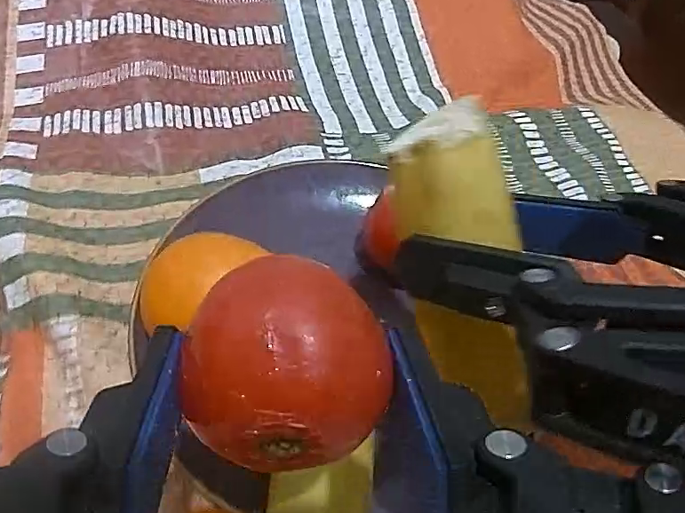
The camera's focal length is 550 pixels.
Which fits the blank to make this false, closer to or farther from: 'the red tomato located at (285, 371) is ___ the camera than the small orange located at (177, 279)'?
Farther from.
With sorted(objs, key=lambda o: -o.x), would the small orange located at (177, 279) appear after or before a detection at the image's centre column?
After.
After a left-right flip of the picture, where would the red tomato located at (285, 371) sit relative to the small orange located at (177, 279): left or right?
Left.
